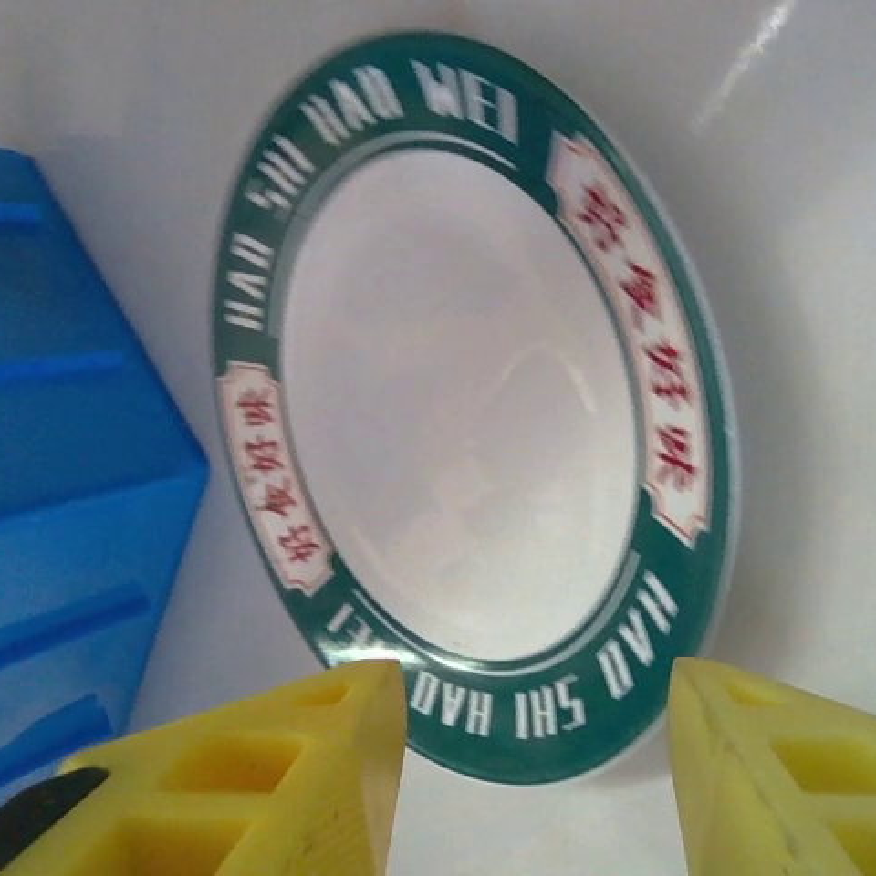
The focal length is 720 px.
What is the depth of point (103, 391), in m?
0.285
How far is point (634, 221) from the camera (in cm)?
12.4
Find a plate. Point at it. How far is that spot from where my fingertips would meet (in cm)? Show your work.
Where the fingertips would meet: at (537, 694), depth ≈ 9.4 cm
Plate: at (479, 404), depth ≈ 17.2 cm
Forward = object depth − fingertip depth = 17.2 − 9.4 = 7.8 cm
Right of the fingertips ≈ -1.3 cm
Down from the fingertips ≈ -4.2 cm
Distance = √(forward² + right² + down²) = √(7.8² + (-1.3)² + (-4.2)²) = 9.0 cm
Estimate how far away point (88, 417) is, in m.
0.273
